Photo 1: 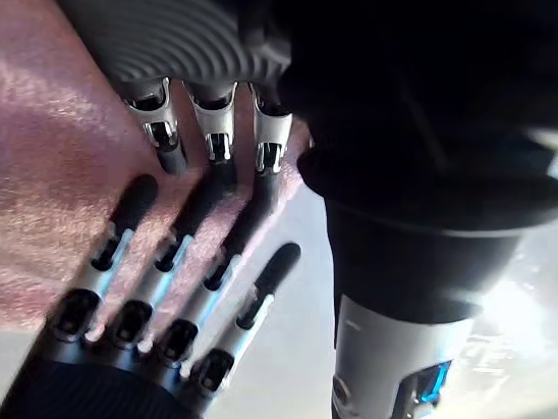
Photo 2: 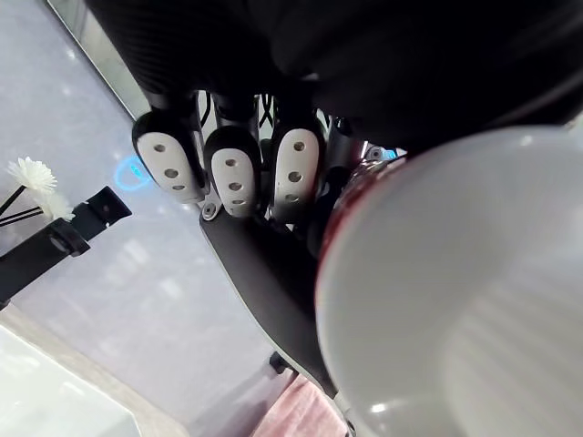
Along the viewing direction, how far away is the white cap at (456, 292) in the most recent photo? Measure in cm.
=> Approximately 5.0 centimetres.
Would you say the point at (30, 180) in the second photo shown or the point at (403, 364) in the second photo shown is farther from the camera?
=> The point at (30, 180) in the second photo shown is the farther one.
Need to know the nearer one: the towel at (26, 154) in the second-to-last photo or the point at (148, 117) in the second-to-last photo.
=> Should be the point at (148, 117) in the second-to-last photo.
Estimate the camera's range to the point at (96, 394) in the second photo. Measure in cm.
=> The camera is 36.4 centimetres from the point at (96, 394) in the second photo.
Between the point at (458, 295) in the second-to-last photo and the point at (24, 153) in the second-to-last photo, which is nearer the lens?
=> The point at (458, 295) in the second-to-last photo is closer.
